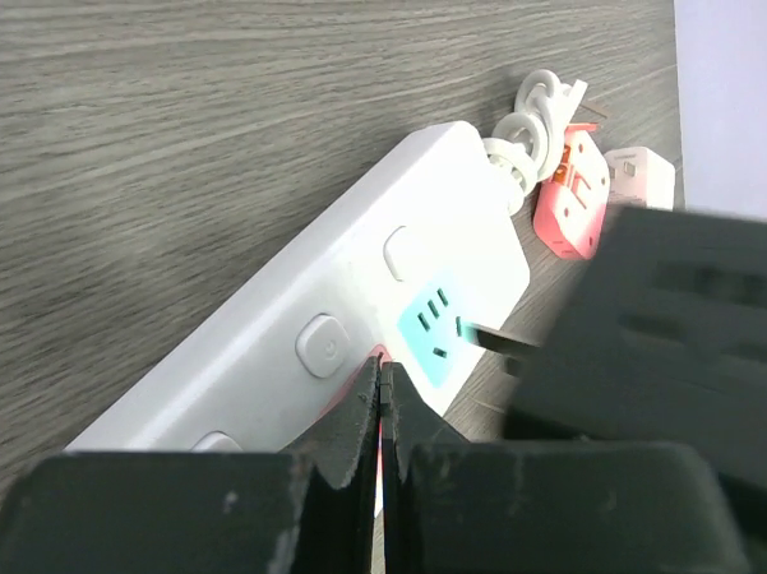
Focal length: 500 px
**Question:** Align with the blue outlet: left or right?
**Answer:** right

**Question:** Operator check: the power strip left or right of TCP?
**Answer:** right

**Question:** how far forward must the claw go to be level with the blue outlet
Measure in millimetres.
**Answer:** 24 mm

